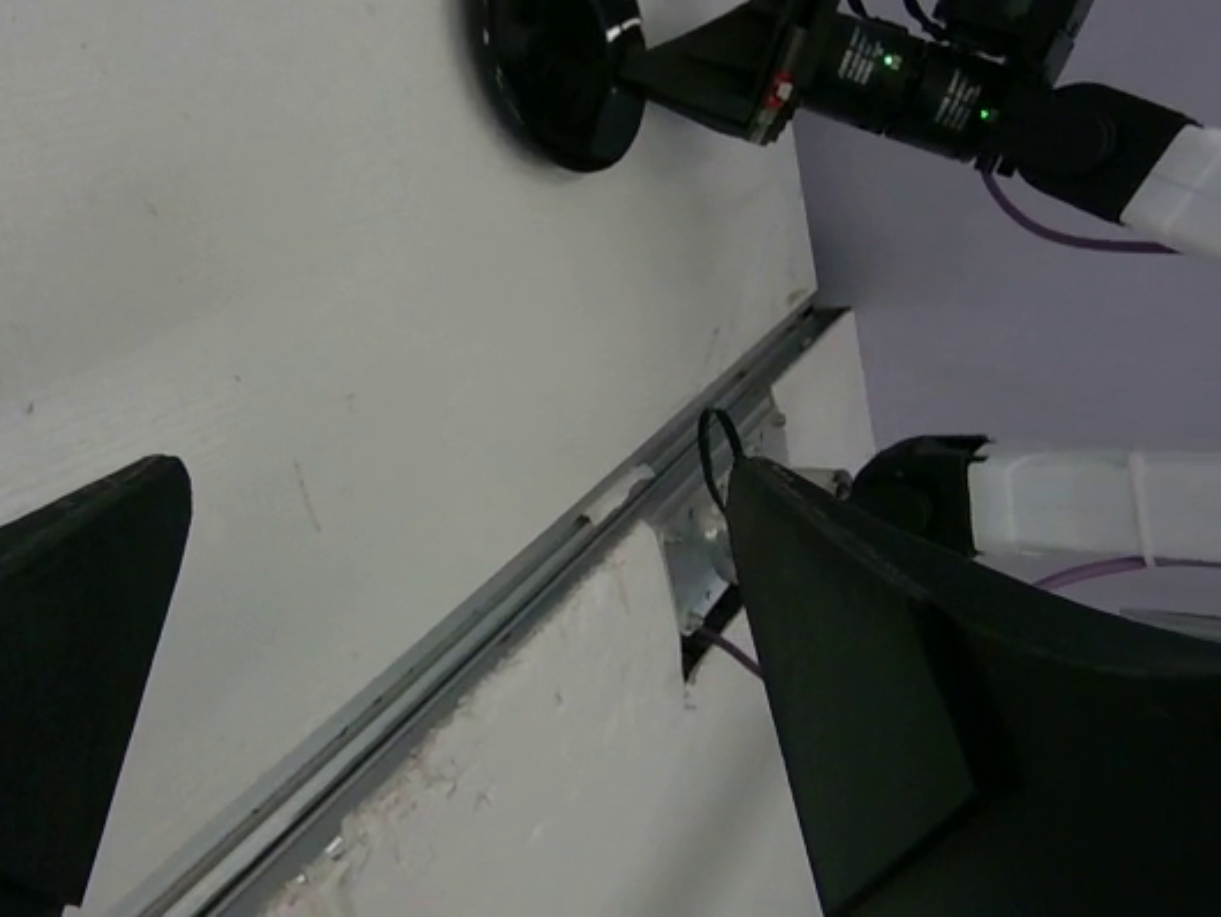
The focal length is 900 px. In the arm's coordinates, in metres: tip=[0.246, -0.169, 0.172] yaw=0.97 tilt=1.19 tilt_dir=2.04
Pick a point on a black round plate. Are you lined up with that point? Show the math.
Black round plate: at (558, 24)
Going straight down, the gripper lands at: (6, 460)
Offset right in the picture ≈ 0.268 m
Offset up in the picture ≈ 0.225 m
Picture right, in the arm's axes = (cos(yaw), sin(yaw)) = (cos(0.97), sin(0.97)) = (0.565, 0.825)
Picture up, in the arm's axes = (-sin(yaw), cos(yaw)) = (-0.825, 0.565)
Move = offset right × picture right + offset up × picture up = 0.268 × (0.565, 0.825) + 0.225 × (-0.825, 0.565) = (-0.034, 0.348) m
Goal = tip + move = (0.246, -0.169) + (-0.034, 0.348) = (0.212, 0.179) m
Length of the move = √((-0.034)² + 0.348²) = 0.350 m
Lined up (within 0.02 m)? 0.350 ≥ 0.02, so no
